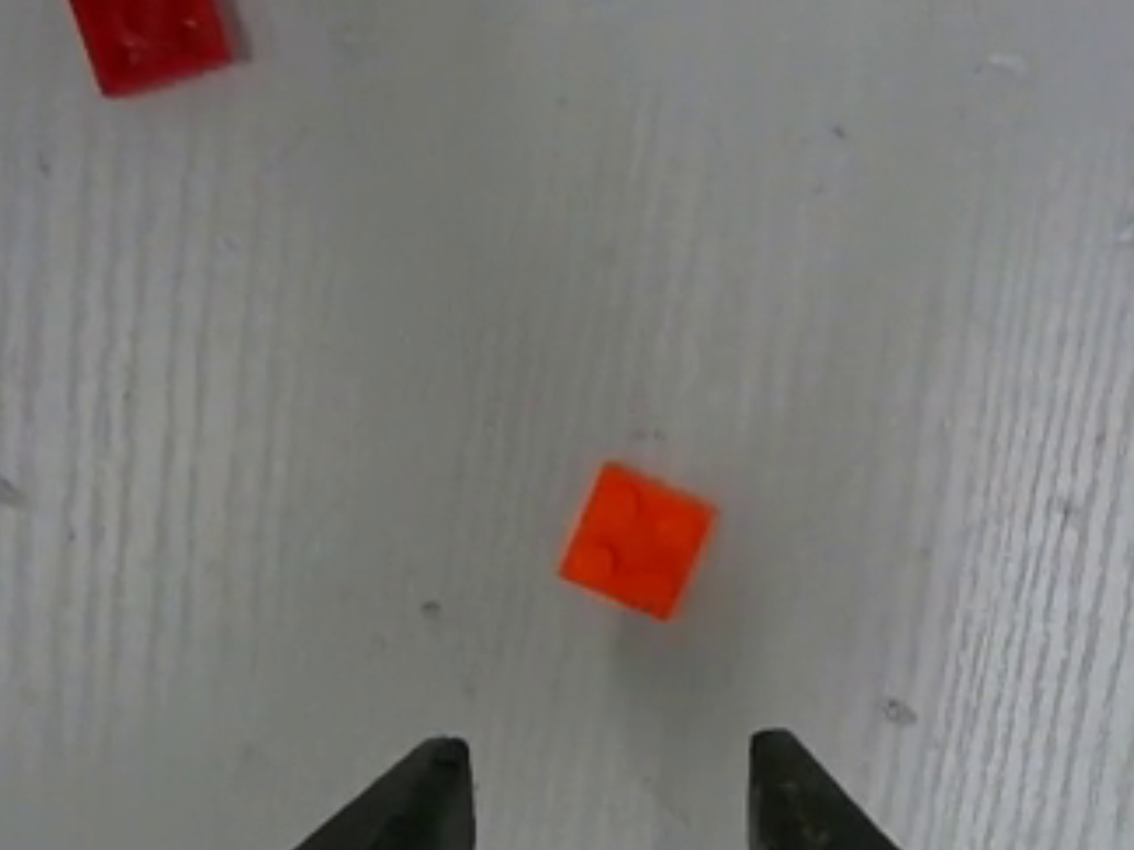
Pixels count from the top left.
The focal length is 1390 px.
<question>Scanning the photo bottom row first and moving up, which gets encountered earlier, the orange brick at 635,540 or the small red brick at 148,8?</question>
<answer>the orange brick</answer>
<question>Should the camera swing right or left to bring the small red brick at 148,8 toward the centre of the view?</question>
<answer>left</answer>
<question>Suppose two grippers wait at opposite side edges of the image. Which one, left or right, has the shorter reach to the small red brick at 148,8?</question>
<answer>left</answer>
